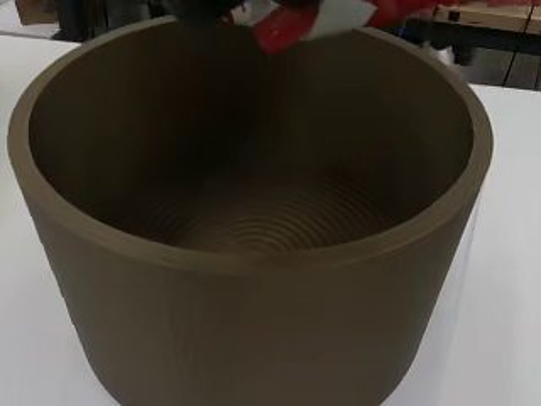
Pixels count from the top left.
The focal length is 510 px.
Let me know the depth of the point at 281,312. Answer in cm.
Estimated at 20.3 centimeters.
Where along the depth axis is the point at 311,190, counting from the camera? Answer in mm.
Maybe 399 millimeters.
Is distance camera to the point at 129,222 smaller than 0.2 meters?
no
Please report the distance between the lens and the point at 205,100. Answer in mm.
The depth is 374 millimeters.
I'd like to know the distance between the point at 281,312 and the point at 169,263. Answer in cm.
4.8 centimeters
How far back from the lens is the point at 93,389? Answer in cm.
It's roughly 31.5 centimeters from the lens.
